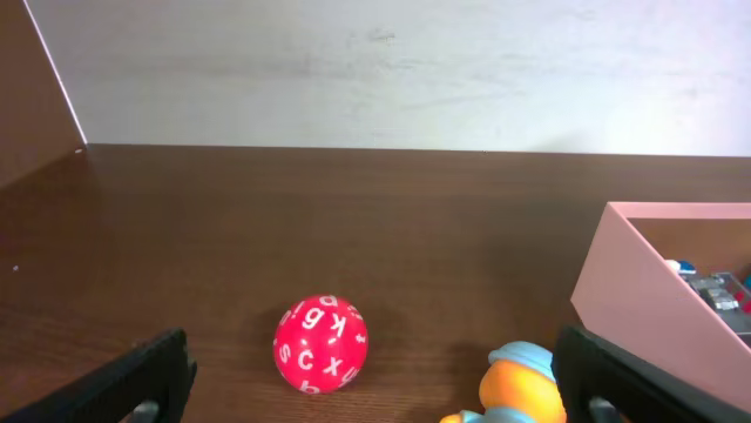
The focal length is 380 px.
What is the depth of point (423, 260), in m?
0.38
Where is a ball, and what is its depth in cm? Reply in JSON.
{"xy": [322, 333], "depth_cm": 22.9}
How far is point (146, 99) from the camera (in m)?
0.61
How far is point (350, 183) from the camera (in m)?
0.52
